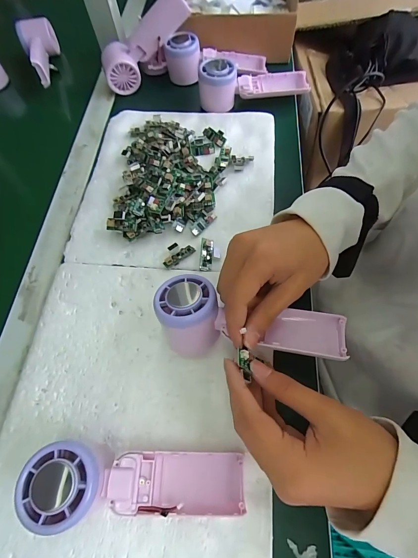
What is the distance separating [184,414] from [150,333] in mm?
86

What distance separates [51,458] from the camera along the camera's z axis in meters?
0.221

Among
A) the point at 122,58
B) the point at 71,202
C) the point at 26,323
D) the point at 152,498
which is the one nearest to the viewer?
the point at 152,498

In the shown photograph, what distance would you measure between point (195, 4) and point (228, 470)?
70.1 centimetres

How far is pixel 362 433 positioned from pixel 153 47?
21.99 inches

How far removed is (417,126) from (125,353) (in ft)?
1.212

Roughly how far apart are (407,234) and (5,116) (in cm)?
68.9

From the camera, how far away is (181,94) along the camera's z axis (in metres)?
0.521

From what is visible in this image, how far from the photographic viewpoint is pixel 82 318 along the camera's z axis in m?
0.325

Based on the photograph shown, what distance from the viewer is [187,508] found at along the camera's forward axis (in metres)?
0.234

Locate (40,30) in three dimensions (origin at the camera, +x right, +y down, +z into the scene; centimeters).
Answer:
(-28.8, -42.3, 51.9)

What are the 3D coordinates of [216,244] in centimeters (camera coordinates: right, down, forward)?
(0.9, -4.0, 35.5)

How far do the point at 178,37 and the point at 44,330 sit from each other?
18.81 inches

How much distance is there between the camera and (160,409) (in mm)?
281

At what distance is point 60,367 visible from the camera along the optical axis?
30.4 centimetres

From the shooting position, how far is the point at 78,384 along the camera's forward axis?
0.296 metres

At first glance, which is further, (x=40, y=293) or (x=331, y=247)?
(x=40, y=293)

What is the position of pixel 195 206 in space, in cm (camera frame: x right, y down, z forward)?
(-1.6, -8.6, 36.2)

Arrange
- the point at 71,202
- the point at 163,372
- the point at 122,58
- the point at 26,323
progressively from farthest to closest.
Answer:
1. the point at 122,58
2. the point at 71,202
3. the point at 26,323
4. the point at 163,372

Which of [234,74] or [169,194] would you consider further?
[234,74]

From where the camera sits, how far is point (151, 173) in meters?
0.373

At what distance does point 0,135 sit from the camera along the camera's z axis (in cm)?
62.4

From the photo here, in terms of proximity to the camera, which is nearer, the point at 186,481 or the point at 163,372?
the point at 186,481
